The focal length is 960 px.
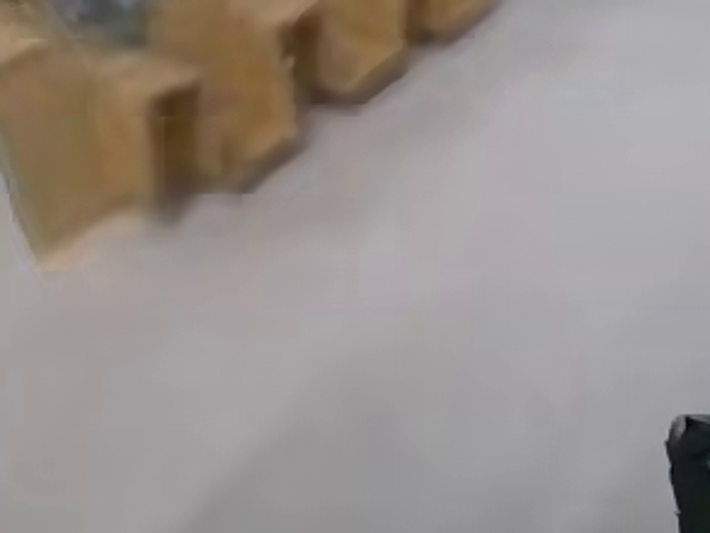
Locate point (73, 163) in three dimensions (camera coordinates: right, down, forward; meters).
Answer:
(-0.068, -0.025, 0.231)

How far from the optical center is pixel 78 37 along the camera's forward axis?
239 mm

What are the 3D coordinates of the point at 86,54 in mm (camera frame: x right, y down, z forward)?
(-64, -51, 231)

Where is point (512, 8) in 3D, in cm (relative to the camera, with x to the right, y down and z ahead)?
(4.8, -8.0, 32.3)

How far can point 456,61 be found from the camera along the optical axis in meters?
0.298

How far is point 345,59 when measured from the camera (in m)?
0.267

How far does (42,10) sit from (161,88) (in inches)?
2.40

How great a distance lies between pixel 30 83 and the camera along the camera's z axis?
0.221 m

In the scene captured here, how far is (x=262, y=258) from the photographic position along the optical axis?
0.229 meters

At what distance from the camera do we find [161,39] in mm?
240

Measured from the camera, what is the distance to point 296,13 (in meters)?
0.249

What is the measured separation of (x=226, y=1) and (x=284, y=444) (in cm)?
12.6

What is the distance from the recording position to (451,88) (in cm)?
28.7

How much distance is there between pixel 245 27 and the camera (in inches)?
9.68
